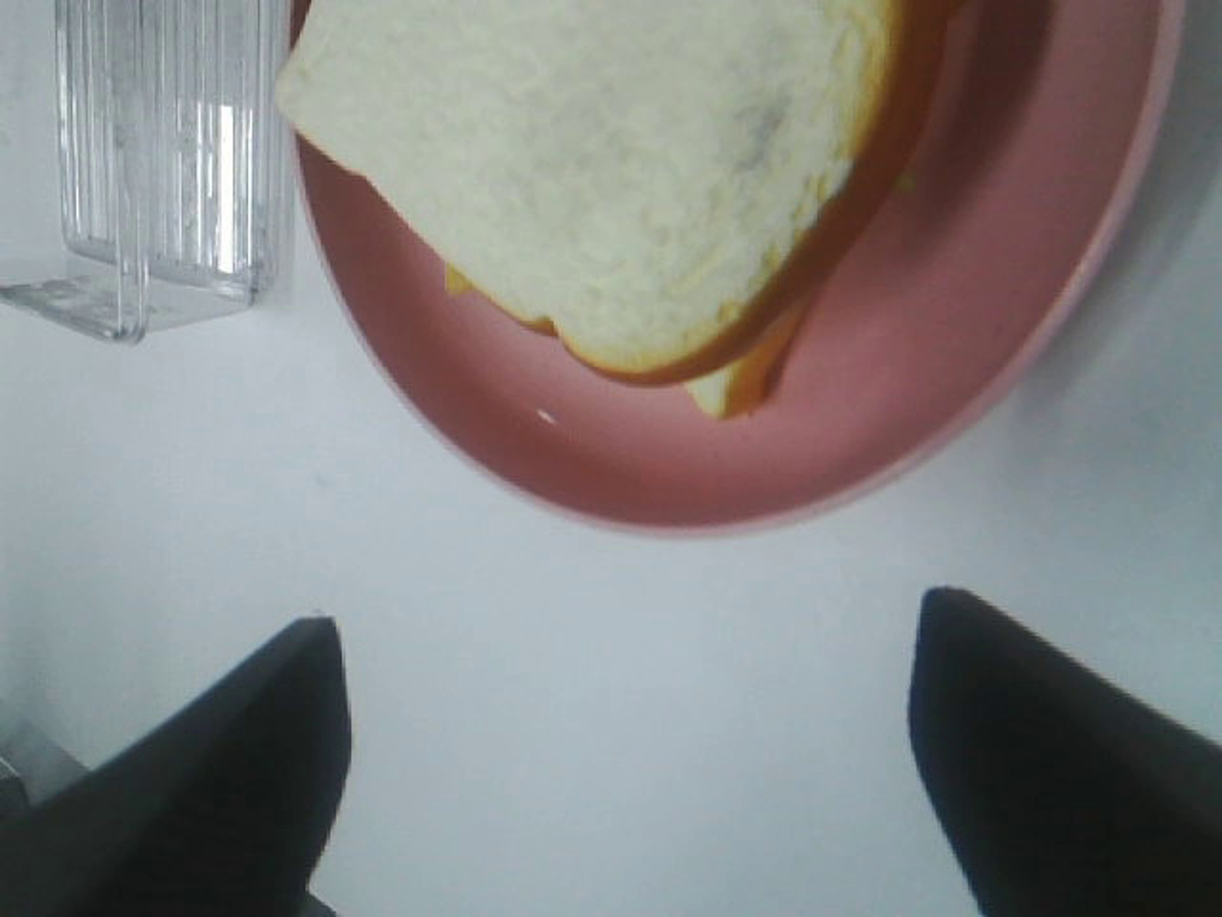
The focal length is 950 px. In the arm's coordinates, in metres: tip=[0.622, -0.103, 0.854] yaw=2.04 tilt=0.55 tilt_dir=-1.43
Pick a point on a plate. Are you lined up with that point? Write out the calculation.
Plate: pixel (986, 247)
Going straight down, the gripper lands at: (812, 512)
Offset right in the picture ~ 0.025 m
Offset up in the picture ~ 0.052 m
Picture right, in the arm's axes = (cos(yaw), sin(yaw)) = (cos(2.04), sin(2.04)) = (-0.452, 0.892)
Picture up, in the arm's axes = (-sin(yaw), cos(yaw)) = (-0.892, -0.452)
Move = offset right * picture right + offset up * picture up = 0.025 * (-0.452, 0.892) + 0.052 * (-0.892, -0.452) = (-0.058, -0.001) m
New position = tip + move = (0.622, -0.103) + (-0.058, -0.001) = (0.564, -0.104) m
Length of the move = sqrt((-0.058)**2 + (-0.001)**2) = 0.058 m
Lined up (within 0.02 m)? 0.058 >= 0.02, so no
